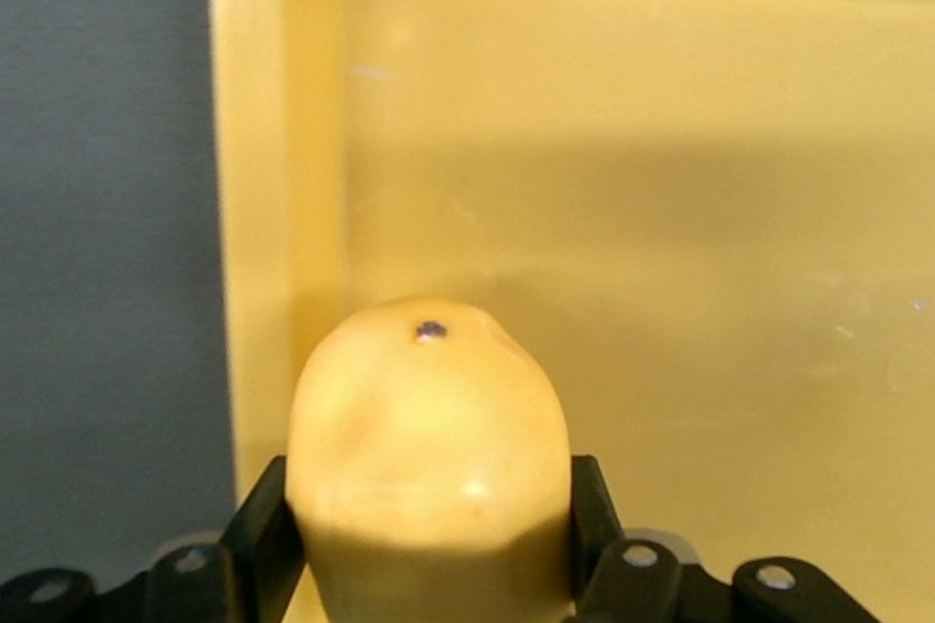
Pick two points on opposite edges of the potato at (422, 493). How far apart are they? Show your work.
Actual size ≈ 5.4 cm
Edge pixels: (287, 490), (571, 498)
Apparent size = √((571 - 287)² + (498 - 490)²) = 284 px
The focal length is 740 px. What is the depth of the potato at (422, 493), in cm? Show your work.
Depth = focal length × actual size / apparent size = 740 × 5.4 / 284 = 14.1 cm
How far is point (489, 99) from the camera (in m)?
0.186
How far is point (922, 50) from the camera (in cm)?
19.9
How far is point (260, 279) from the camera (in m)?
0.168
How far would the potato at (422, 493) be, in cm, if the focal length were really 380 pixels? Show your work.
Depth = focal length × actual size / apparent size = 380 × 5.4 / 284 = 7.2 cm
